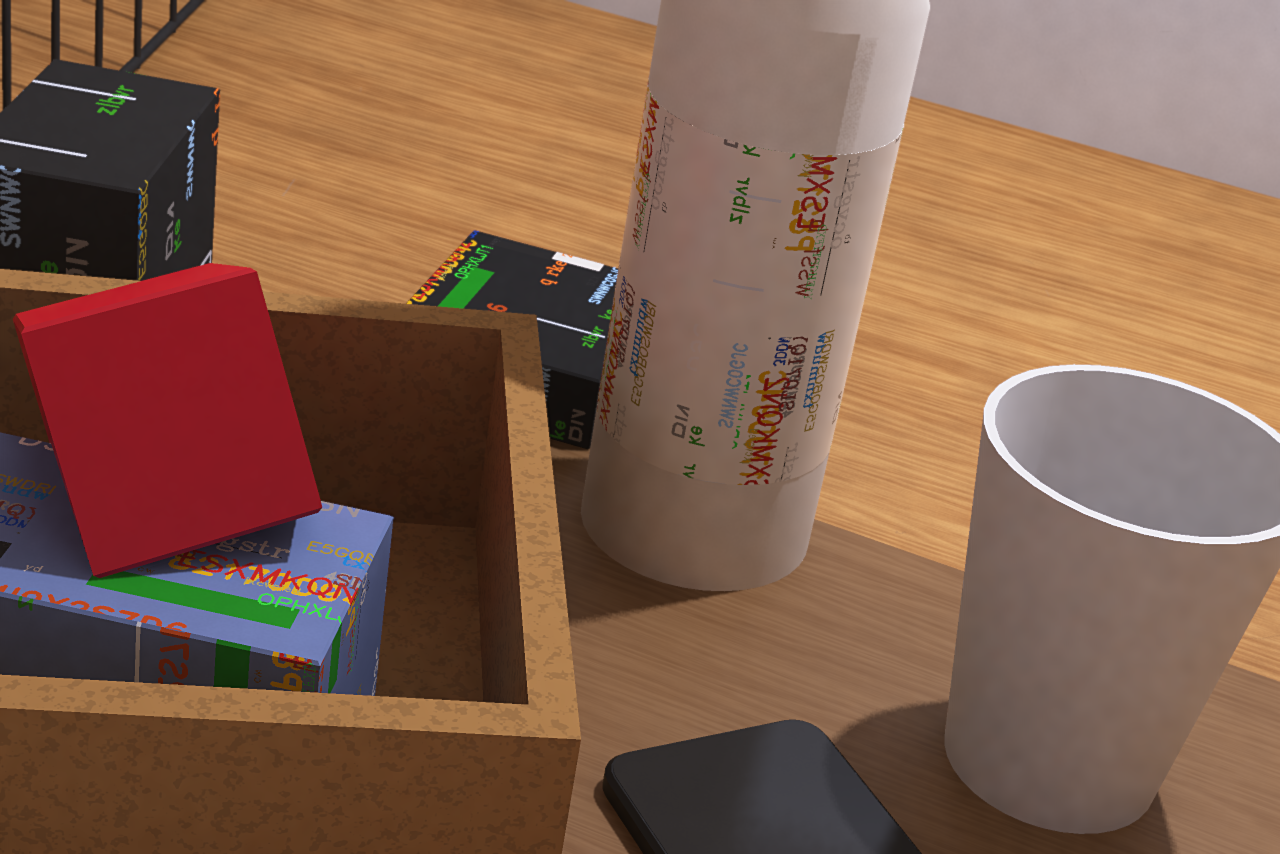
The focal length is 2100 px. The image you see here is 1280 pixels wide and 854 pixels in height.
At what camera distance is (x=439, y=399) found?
638 millimetres

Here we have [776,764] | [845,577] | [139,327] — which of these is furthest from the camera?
[845,577]

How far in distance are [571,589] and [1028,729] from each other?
0.504 feet

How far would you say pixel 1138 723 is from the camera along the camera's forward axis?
558 mm

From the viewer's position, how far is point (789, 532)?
660 millimetres

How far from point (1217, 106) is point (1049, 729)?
0.531 meters

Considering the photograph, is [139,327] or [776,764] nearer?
[139,327]

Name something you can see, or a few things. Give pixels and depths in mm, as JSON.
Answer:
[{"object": "cup", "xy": [1099, 595], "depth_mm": 533}]

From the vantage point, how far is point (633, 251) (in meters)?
0.624

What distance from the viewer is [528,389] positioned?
23.61 inches

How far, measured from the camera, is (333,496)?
653mm

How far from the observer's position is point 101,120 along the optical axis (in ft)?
2.259

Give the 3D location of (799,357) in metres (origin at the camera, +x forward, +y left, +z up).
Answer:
(0.620, -0.047, 0.021)

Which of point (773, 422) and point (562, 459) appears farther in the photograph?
point (562, 459)

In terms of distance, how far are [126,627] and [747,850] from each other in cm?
17.0

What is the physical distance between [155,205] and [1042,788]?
329mm

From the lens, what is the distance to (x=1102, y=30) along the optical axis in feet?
3.323

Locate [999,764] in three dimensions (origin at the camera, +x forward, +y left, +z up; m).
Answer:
(0.579, -0.099, -0.093)
